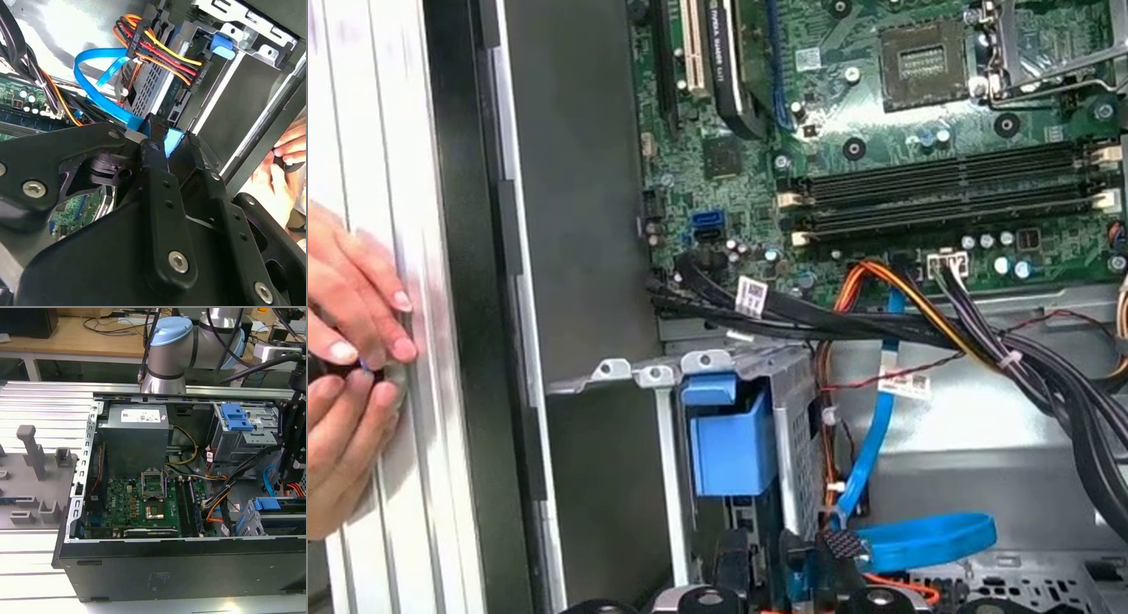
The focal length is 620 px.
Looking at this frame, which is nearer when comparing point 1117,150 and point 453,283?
point 453,283

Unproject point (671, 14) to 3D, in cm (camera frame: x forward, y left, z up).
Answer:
(34.3, 2.5, 16.2)

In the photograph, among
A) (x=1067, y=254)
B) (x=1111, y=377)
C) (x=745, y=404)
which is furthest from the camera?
(x=1067, y=254)

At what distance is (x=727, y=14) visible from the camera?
268 mm

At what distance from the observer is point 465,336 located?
20.7cm

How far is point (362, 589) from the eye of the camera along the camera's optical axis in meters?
0.45

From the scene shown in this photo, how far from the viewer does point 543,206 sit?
238 mm

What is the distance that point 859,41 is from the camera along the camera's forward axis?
1.043 feet

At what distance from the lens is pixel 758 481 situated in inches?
7.65

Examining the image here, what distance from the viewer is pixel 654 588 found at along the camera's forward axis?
0.31m

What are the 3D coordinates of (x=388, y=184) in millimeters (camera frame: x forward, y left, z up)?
(435, 228, 85)

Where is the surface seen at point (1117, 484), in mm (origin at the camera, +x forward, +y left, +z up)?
(197, -134, -60)

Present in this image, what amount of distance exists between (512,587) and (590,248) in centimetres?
14.1

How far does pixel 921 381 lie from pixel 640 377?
0.448 feet

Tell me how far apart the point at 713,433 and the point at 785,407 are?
0.03 metres

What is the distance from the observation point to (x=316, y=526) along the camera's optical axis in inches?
16.41

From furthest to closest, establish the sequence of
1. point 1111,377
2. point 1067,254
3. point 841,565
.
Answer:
point 1067,254
point 1111,377
point 841,565

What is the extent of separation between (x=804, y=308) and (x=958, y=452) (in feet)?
0.44

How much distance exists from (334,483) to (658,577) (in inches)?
9.14

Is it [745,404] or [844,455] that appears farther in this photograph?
[844,455]

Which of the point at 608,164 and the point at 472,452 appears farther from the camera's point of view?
the point at 608,164

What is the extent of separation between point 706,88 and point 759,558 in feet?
0.79

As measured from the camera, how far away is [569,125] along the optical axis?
26.6cm
